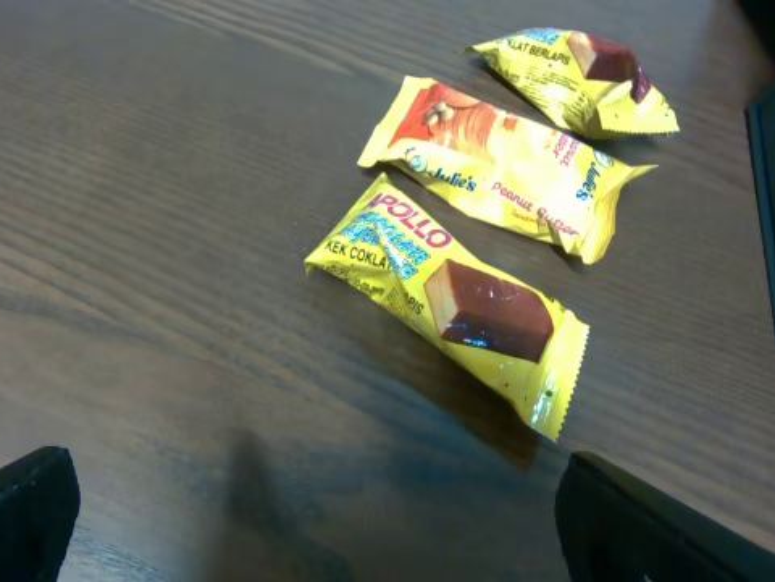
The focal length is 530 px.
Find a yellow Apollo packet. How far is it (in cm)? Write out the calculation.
Position in the image: (498, 325)
Opposite edges: (343, 220), (575, 383)
Apparent size = √((575 - 343)² + (383 - 220)²) = 284 px
Physical size ≈ 10.4 cm
Distance from the camera = focal length · physical size / apparent size = 530 · 10.4 / 284 = 19.4 cm
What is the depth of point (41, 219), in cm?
22.2
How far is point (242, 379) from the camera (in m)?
0.19
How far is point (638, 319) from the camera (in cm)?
22.0
